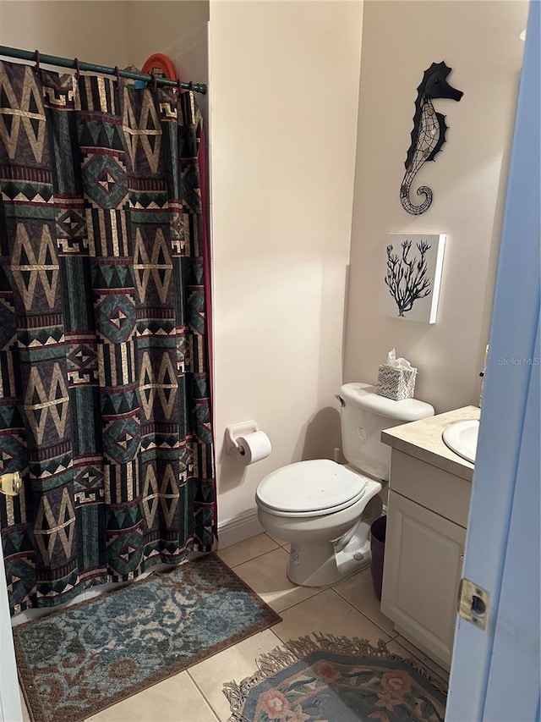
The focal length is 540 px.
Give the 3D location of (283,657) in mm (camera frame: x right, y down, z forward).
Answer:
(44, 991, 1803)

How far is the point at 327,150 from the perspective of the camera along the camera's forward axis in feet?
7.66

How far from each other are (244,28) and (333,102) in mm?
502

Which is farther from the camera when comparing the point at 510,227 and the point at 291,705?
the point at 291,705

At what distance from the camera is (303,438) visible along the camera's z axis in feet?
8.50

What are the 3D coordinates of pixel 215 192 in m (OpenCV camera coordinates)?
(-0.21, -0.64, 2.05)

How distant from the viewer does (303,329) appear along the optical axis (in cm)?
245

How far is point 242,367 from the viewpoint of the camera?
228 centimetres

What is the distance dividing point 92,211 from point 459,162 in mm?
1330

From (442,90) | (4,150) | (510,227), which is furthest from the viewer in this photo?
(442,90)

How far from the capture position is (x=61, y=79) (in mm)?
1670

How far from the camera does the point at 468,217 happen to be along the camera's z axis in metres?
2.00

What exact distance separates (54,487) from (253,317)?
100 cm

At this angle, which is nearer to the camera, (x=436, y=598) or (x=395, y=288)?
(x=436, y=598)

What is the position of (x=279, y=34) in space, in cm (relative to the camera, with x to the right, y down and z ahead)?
(3, -126, 207)

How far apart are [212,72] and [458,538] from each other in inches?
69.7

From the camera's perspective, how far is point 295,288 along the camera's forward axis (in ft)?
7.78

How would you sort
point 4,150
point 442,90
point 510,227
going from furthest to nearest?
point 442,90 → point 4,150 → point 510,227

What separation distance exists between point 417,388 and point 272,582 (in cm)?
100

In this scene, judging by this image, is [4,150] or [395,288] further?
[395,288]

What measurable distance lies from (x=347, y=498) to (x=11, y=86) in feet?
5.70

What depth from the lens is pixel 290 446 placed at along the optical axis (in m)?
2.55

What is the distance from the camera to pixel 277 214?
2.24 metres
